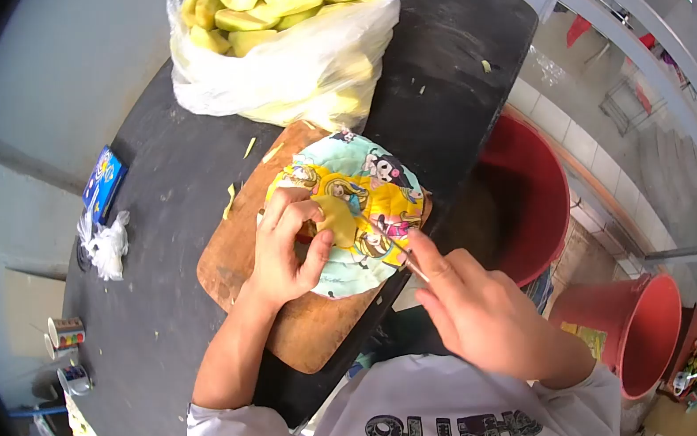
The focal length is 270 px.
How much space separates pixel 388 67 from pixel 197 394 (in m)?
0.57

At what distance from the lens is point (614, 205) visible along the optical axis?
0.74m

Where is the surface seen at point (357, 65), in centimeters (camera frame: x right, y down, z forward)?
(0.7, -19.4, 30.6)

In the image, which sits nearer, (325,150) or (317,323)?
(317,323)

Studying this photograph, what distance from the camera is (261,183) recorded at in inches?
14.37

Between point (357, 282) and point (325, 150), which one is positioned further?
point (325, 150)

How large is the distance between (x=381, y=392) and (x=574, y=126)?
1.39m

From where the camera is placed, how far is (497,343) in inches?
6.37

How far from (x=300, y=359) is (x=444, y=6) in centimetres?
68.5

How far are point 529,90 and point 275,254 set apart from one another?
55.42 inches

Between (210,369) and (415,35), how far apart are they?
0.62m

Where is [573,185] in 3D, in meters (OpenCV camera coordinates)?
(0.955, -0.143, 0.855)

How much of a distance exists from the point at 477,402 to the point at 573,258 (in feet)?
3.63

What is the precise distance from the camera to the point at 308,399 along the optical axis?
1.095ft

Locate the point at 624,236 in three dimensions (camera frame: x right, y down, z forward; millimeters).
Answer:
(1276, 92, 758)

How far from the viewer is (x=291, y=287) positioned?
0.27 m

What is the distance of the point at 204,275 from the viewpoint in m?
0.35

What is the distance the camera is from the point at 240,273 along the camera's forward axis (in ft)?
1.14

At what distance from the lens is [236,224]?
0.36 m

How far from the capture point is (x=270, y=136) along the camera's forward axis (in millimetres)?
412

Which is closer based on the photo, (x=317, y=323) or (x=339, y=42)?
(x=339, y=42)
